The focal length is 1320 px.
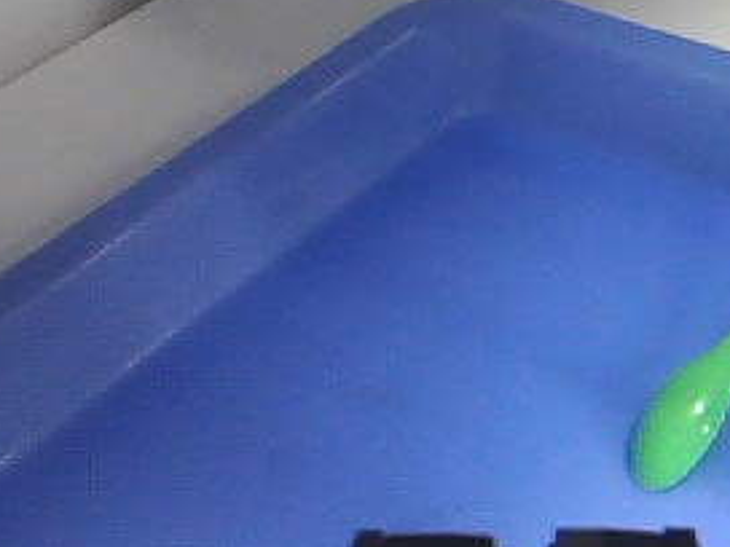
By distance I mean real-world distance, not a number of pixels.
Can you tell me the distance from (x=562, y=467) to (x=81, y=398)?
0.120m

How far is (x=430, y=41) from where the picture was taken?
386 millimetres

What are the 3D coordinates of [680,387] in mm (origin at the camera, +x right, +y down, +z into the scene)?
(67, 24, 275)

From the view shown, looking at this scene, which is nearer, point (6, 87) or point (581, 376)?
point (581, 376)

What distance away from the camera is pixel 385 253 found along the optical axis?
354 mm

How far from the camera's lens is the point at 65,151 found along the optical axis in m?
0.429

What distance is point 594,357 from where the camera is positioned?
0.309m

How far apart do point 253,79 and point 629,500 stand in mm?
219

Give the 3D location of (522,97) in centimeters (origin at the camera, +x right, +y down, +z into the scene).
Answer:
(4.5, -5.1, 38.2)

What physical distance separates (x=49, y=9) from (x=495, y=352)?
0.811 feet

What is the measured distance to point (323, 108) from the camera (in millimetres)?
370

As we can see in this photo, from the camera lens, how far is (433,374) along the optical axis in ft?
1.033

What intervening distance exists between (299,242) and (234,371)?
1.94 inches

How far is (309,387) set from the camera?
0.320 metres

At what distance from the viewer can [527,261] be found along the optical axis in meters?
0.339

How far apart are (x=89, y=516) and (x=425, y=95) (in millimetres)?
157

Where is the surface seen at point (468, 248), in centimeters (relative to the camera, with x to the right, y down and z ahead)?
(2.7, -0.7, 34.9)

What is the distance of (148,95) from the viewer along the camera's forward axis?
44.6 centimetres

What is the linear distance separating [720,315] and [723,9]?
0.149 m
